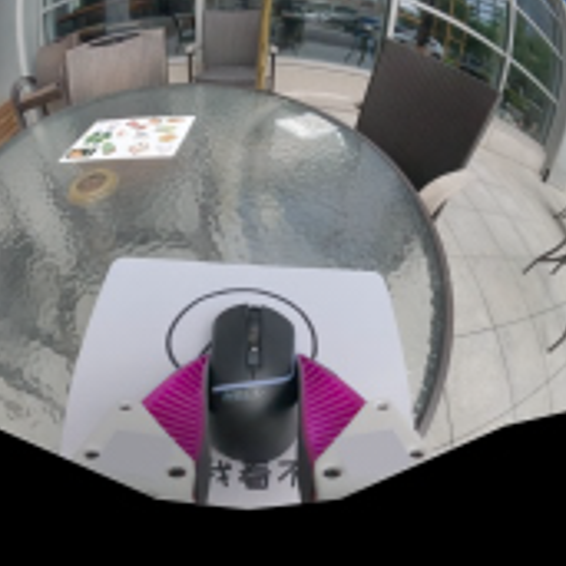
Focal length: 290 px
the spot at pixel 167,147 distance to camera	0.38 m.
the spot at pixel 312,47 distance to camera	2.09 m.
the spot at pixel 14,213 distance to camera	0.26 m.
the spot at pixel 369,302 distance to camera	0.26 m.
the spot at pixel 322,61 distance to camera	2.21 m.
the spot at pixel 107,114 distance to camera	0.45 m.
